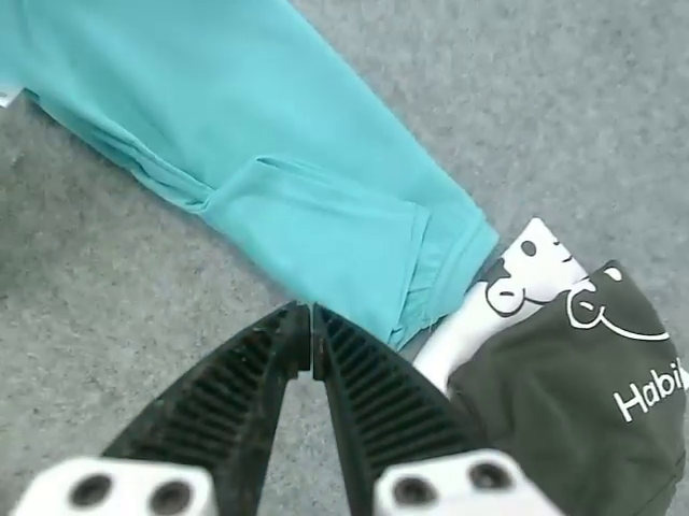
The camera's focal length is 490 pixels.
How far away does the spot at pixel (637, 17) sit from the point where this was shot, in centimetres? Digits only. 34.4
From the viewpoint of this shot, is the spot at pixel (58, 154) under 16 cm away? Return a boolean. false
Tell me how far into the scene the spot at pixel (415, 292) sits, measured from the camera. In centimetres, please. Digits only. 31.5
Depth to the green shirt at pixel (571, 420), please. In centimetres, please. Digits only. 30.0
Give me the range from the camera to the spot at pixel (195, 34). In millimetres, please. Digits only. 287
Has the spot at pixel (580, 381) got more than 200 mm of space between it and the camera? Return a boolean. true
